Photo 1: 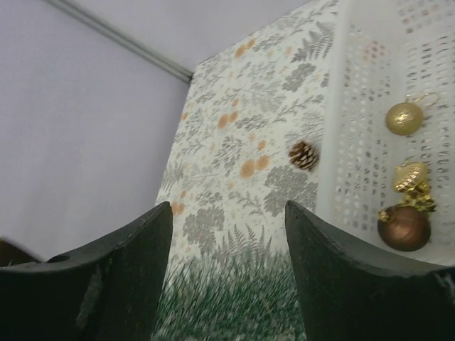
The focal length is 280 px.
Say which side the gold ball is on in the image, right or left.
right
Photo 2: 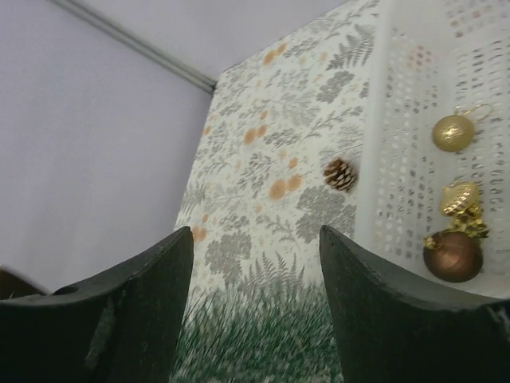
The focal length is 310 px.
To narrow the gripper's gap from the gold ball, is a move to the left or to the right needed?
right
